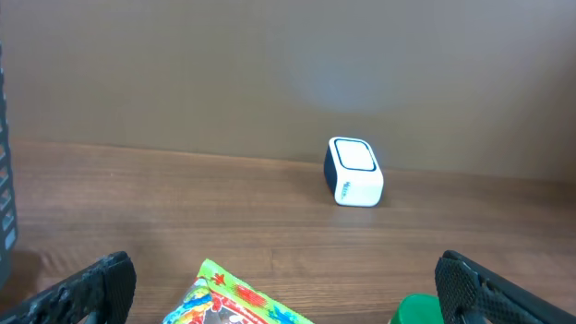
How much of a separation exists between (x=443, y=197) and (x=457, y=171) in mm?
178

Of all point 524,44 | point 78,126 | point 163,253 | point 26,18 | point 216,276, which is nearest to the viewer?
point 216,276

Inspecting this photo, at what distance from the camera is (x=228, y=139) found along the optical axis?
2.087 ft

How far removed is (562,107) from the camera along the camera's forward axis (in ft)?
2.391

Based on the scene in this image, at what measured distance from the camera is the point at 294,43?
0.564 m

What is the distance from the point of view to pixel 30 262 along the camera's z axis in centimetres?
33.0

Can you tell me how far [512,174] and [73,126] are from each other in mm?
1060

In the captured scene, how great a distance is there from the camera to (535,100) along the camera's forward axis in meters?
0.706

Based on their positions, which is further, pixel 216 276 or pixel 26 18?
pixel 26 18

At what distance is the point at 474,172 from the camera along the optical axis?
0.785 m

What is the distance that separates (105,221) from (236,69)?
1.118 feet

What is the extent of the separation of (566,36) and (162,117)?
34.24 inches

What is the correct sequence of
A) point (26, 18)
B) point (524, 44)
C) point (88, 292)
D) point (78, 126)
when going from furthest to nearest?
point (524, 44) > point (78, 126) > point (26, 18) > point (88, 292)

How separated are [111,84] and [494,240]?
74.7 centimetres

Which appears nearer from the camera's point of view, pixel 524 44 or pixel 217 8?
pixel 217 8

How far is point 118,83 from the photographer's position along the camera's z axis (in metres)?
0.551

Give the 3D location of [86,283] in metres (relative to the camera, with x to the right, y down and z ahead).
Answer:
(-0.050, 0.030, 0.073)

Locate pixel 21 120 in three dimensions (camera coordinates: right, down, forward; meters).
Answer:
(-0.499, -0.078, 0.556)

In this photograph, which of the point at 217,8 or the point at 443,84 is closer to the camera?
the point at 217,8

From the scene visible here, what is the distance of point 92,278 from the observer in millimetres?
76

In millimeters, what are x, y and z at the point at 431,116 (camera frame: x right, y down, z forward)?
(330, -104, 685)

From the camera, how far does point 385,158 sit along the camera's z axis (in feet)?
2.363

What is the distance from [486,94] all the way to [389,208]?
0.374 meters
